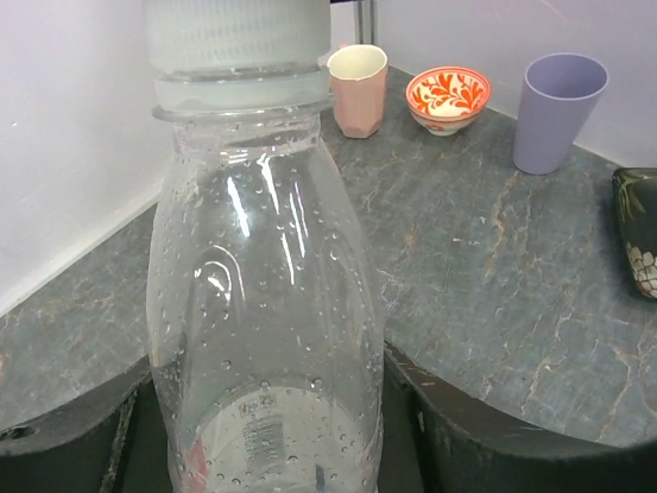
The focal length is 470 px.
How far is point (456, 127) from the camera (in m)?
0.66
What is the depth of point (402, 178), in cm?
65.6
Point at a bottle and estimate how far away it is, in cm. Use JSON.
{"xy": [265, 321], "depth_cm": 8.5}
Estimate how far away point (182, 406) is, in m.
0.09
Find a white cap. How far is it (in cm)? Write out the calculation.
Location: (212, 46)
Opposite edges: (151, 56), (321, 56)
Span in the image = 321 - 151 = 170 px
True span: about 2.7 cm
Depth = focal length * true span / span in the image = 470 * 2.7 / 170 = 7.5 cm
